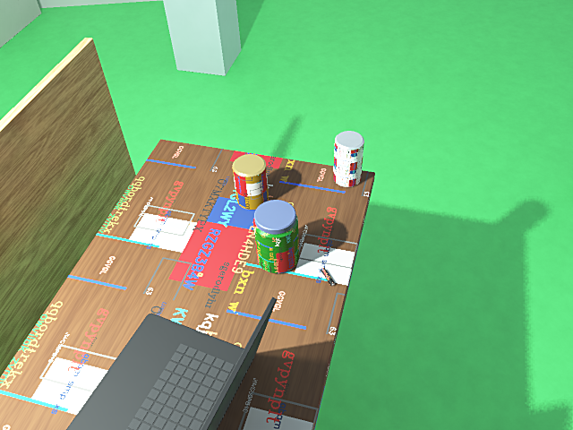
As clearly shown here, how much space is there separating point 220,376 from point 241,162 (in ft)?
1.530

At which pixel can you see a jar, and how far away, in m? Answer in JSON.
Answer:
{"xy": [277, 236], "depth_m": 1.040}

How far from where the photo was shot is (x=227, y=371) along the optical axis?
967 mm

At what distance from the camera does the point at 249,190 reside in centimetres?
120.5

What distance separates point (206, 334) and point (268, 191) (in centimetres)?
38.0

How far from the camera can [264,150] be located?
2.742m

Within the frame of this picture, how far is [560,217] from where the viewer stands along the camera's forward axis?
237.0cm

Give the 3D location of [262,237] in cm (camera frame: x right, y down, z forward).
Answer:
(-4.6, 4.4, 105.1)

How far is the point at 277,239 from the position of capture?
104.4 centimetres

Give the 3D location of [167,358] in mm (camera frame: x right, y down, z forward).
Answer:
(-214, 260, 989)

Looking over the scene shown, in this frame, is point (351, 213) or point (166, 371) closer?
point (166, 371)

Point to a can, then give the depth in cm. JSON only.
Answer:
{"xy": [251, 181], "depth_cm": 118.6}

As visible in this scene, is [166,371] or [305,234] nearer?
[166,371]

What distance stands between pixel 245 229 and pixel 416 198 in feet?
4.721

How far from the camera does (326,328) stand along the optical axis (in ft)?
3.396

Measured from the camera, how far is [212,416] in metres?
0.710

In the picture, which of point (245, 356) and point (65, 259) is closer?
point (245, 356)

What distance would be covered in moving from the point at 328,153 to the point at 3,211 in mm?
1818

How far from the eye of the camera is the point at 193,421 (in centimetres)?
90.7
